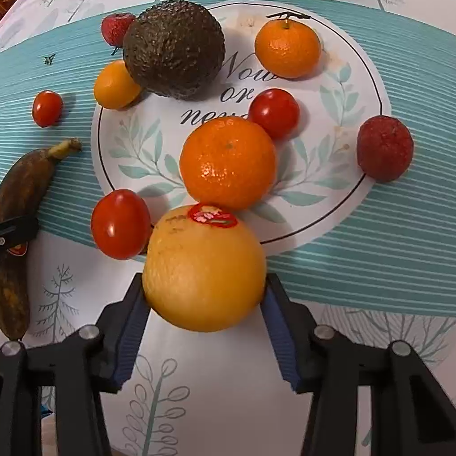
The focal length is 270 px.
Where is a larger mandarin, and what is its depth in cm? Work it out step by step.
Pixel: (228, 163)
Opposite edges: (181, 151), (276, 173)
Span in pixels = √((276 − 181)² + (173 − 151)²) = 98 px
Actual span ≈ 4.5 cm
Depth = focal length × actual span / span in pixels = 270 × 4.5 / 98 = 12.4 cm
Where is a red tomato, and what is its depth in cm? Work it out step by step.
Pixel: (121, 223)
Opposite edges: (110, 193), (131, 257)
Span in pixels = √((131 − 110)² + (257 − 193)²) = 67 px
Actual span ≈ 3.6 cm
Depth = focal length × actual span / span in pixels = 270 × 3.6 / 67 = 14.5 cm
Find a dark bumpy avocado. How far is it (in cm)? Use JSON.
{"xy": [174, 49], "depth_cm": 12.4}
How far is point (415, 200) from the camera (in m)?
0.120
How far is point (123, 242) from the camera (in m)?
0.133
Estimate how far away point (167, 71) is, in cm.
13.1
